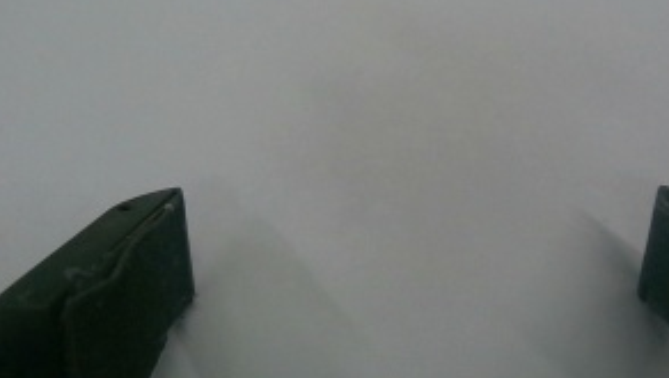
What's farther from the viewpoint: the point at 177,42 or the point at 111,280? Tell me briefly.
Farther: the point at 177,42

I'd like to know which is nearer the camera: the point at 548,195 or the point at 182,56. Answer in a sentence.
I'd say the point at 548,195.

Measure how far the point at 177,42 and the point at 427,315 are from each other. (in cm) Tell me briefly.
About 9.7 centimetres.

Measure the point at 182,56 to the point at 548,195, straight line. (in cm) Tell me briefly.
Roughly 10.0 centimetres in a straight line.

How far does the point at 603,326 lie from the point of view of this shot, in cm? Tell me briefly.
Close to 10.0 centimetres.

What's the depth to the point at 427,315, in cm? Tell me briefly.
Roughly 10.4 centimetres from the viewpoint.

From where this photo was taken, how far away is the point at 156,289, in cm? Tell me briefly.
7.9 centimetres.

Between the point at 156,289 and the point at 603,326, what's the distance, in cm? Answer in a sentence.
The distance is about 8.7 centimetres.

